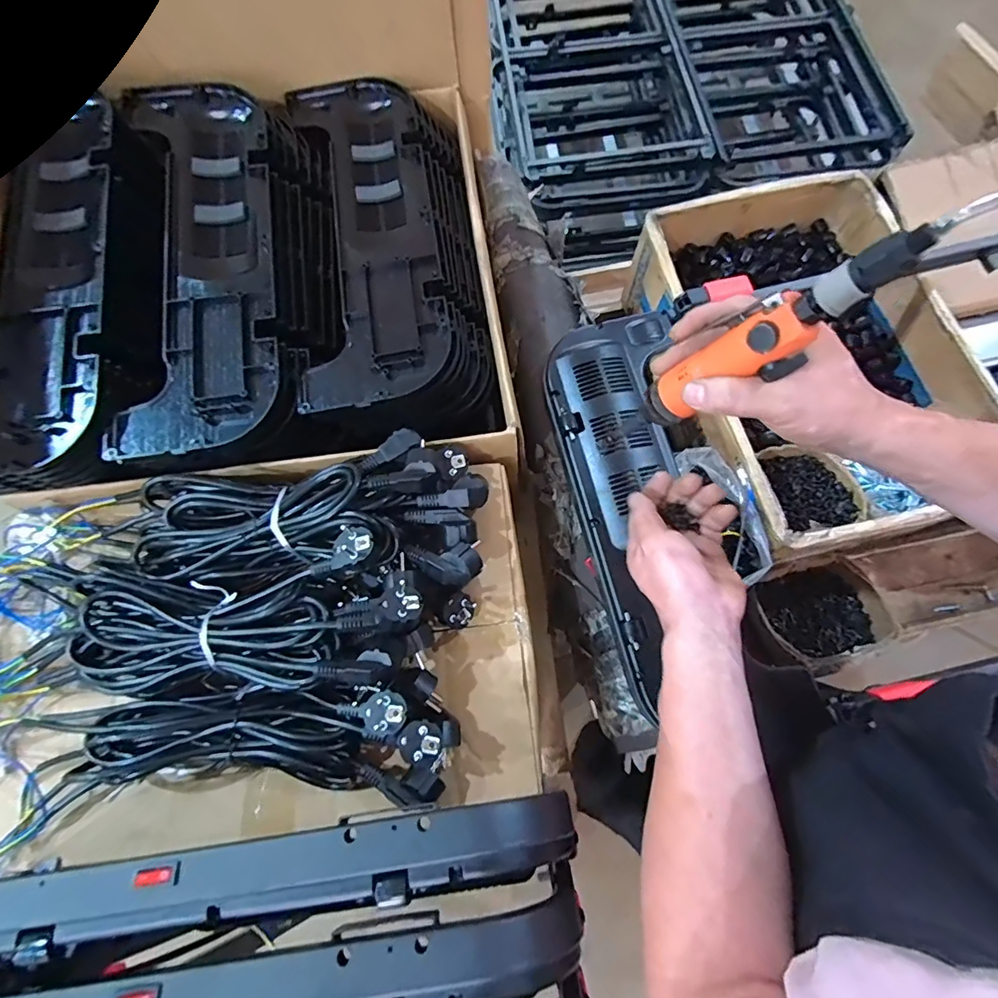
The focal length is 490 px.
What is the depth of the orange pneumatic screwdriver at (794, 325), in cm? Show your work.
Edges: (671, 424), (899, 232)
Real span across the line of sight ≈ 20.6 cm
Span in the image = √((899 − 671)² + (424 − 232)²) = 298 px
Distance from the camera = focal length × real span / span in the image = 490 × 20.6 / 298 = 33.9 cm
